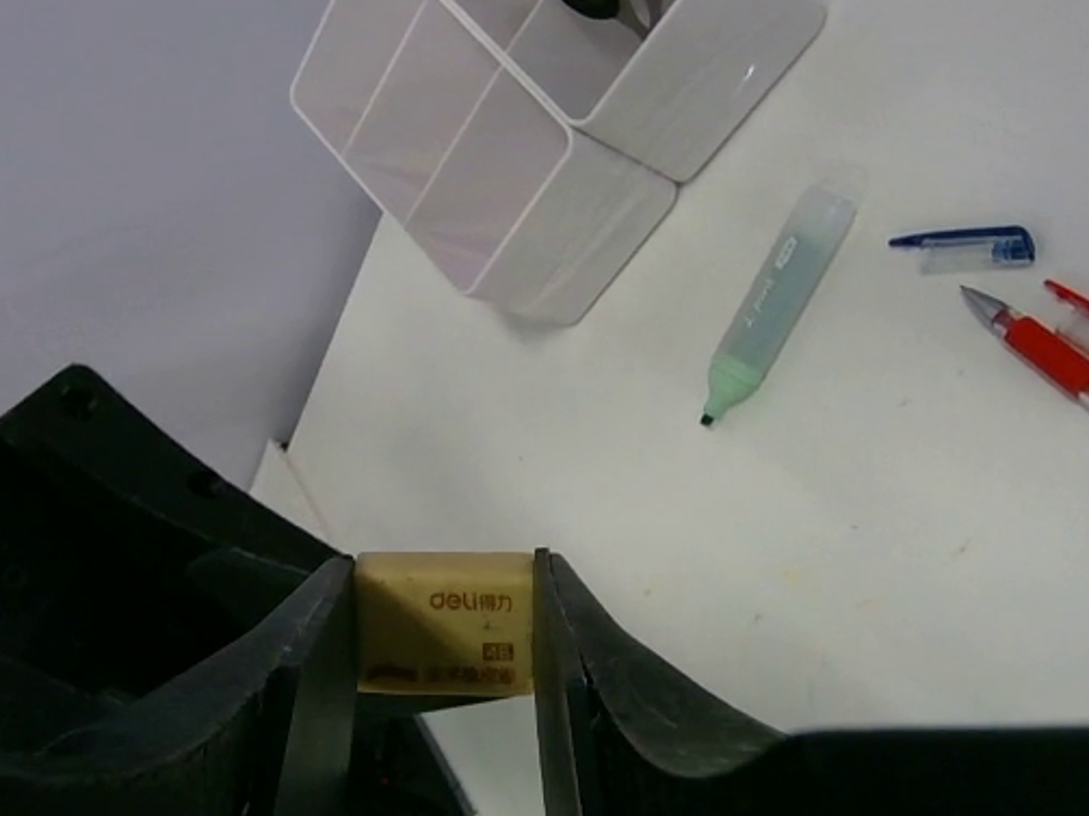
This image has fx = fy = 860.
Question: Is a leftward move in the image the correct choice for getting from the tan eraser located at (442, 617) to the pale green marker located at (812, 234)?
[1] yes
[2] no
Answer: 2

Question: If both were identical tools, which would look larger to this wrist camera, the tan eraser located at (442, 617) or the black-handled metal scissors located at (600, 3)?
[1] the black-handled metal scissors
[2] the tan eraser
Answer: 2

Question: Suppose the black-handled metal scissors located at (600, 3) is rotated so it points at the pale green marker located at (812, 234). Does it then point right or left in the camera's view?
[1] right
[2] left
Answer: 1

